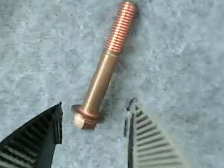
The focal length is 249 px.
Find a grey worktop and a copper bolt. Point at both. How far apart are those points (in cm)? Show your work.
Grey worktop: at (208, 22), depth ≈ 12.9 cm
Copper bolt: at (104, 66), depth ≈ 14.4 cm
Difference in the image plane ≈ 5.6 cm
Depth difference = 14.4 - 12.9 = 1.5 cm
Total distance = √(difference in the image plane² + depth difference²) = √(5.6² + 1.5²) = 5.8 cm
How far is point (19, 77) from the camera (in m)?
0.166
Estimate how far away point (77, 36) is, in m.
0.148
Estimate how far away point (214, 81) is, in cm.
13.7
